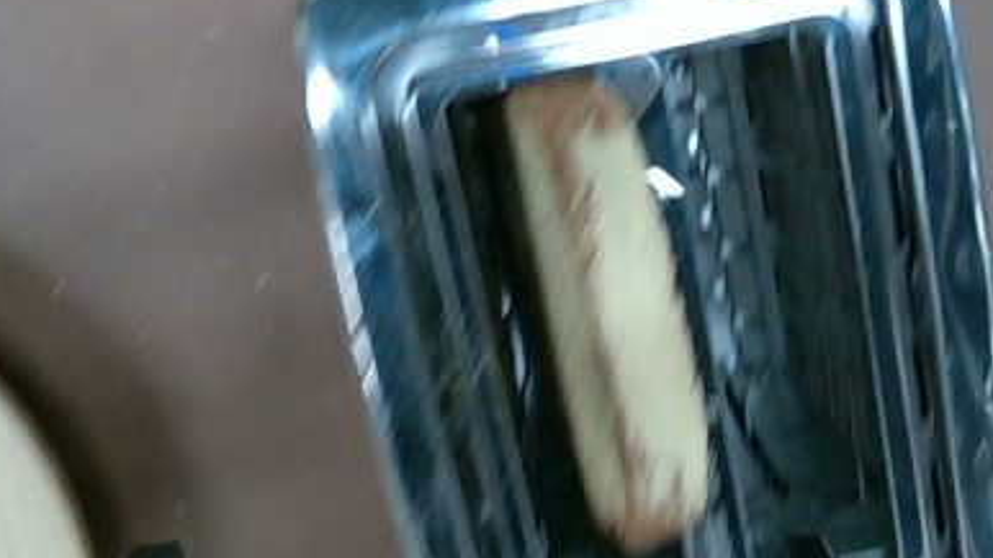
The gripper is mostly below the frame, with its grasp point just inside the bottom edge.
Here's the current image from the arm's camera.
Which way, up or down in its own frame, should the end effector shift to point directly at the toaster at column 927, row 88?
Up.
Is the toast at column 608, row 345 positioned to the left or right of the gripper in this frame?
Right.
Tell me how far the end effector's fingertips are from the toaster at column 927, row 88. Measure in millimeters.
144 millimeters.
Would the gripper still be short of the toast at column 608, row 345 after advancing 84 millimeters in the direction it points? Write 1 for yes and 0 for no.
0
